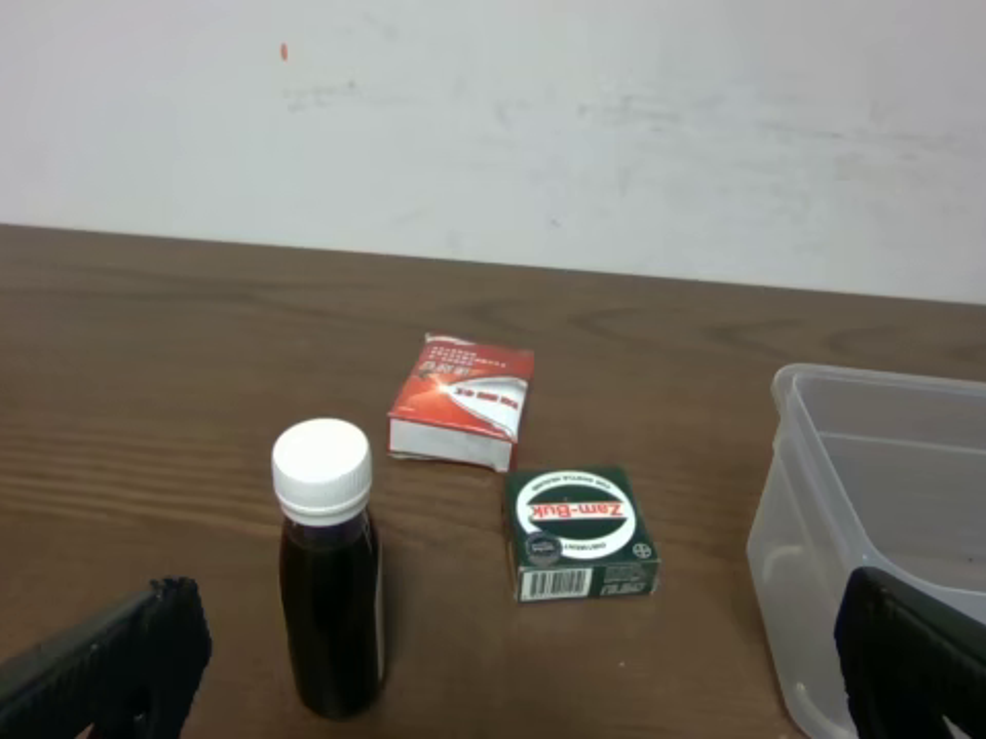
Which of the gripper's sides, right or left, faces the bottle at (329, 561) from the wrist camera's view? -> left
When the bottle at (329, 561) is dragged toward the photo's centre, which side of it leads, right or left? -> right
